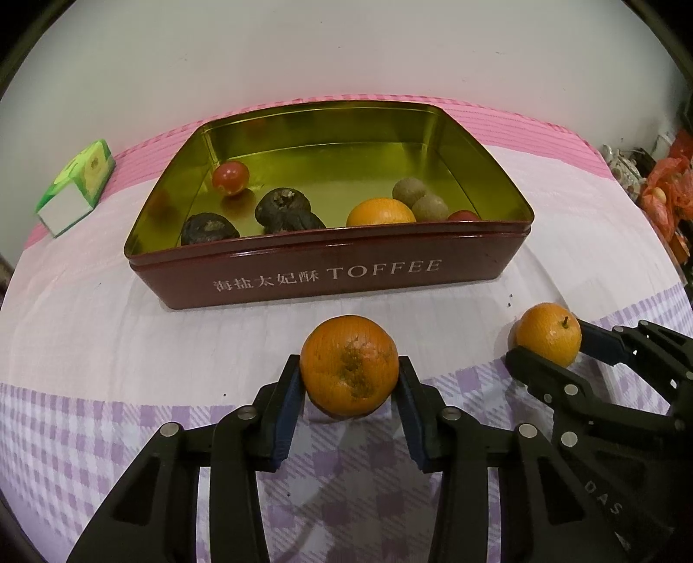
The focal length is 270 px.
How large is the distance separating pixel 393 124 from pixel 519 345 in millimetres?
228

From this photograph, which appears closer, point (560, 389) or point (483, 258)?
point (560, 389)

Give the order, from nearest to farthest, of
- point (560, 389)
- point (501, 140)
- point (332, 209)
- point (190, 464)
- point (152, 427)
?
1. point (190, 464)
2. point (560, 389)
3. point (152, 427)
4. point (332, 209)
5. point (501, 140)

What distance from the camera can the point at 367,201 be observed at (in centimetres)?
14.8

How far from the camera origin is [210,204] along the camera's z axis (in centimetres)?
19.7

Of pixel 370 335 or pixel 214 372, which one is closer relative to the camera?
pixel 370 335

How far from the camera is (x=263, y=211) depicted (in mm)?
164

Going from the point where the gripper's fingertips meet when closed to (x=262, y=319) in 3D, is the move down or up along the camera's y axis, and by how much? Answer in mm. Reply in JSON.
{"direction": "up", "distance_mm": 20}

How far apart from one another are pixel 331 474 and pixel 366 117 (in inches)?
11.12

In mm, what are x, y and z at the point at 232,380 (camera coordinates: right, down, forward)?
(-61, 46, 125)

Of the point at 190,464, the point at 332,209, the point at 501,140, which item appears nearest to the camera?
the point at 190,464

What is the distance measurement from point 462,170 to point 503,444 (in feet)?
0.694

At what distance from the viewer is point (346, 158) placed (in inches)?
9.01

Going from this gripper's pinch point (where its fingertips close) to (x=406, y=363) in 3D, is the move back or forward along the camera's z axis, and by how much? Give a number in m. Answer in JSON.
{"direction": "back", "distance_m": 0.020}

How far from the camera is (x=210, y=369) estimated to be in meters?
0.127

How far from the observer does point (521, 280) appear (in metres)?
0.160

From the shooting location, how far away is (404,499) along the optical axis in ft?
0.314

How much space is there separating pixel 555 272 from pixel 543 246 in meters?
0.026

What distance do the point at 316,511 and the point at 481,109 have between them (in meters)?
0.538

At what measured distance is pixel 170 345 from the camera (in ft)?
0.436

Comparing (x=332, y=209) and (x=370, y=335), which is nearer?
(x=370, y=335)

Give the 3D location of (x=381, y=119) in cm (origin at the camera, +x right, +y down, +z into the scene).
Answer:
(3.3, -17.1, 22.1)

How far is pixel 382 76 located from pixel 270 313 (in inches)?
15.75

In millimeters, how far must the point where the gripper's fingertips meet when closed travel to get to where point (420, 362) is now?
38

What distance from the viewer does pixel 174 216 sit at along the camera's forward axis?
165 millimetres

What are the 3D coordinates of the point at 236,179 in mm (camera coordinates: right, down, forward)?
(-89, -90, 185)

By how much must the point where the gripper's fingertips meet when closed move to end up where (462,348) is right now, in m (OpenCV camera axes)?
(0.063, -0.004, 0.005)
